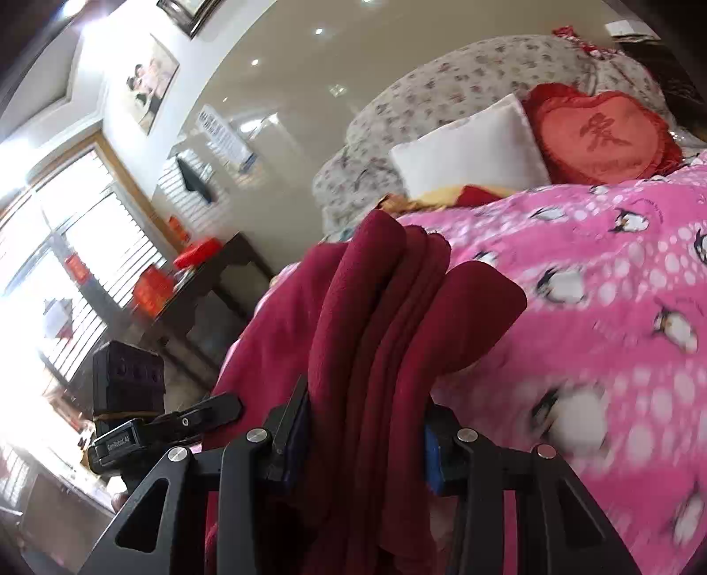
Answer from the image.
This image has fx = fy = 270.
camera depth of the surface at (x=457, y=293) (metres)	0.102
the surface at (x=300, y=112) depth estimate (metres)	0.995
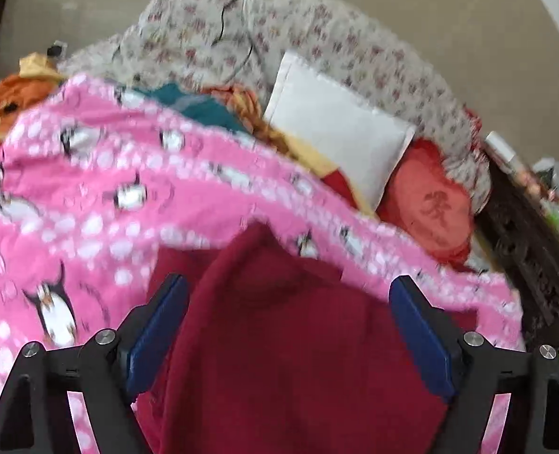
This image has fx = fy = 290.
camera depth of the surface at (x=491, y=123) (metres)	1.085
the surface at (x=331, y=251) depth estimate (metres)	0.338
